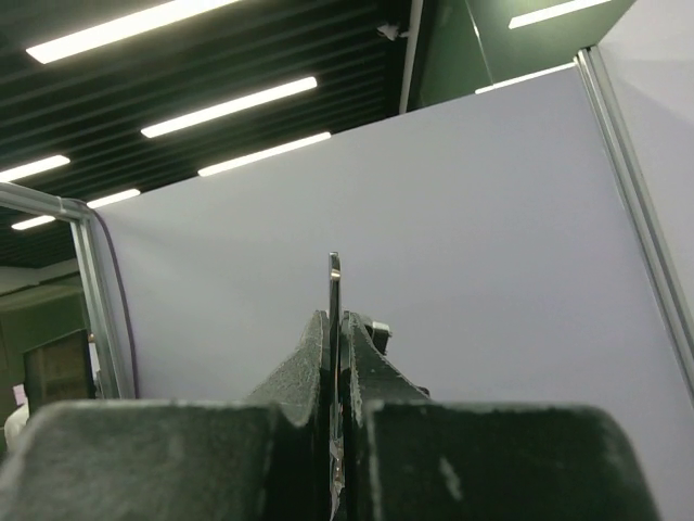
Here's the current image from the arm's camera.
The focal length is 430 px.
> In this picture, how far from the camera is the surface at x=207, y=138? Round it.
10 feet
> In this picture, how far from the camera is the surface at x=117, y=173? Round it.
10 feet
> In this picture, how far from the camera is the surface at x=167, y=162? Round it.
11 feet
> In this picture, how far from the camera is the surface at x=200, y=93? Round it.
9 feet
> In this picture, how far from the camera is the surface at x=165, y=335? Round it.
3 feet
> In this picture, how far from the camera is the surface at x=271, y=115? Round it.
10 feet
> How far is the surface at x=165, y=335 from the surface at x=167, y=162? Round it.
9 feet
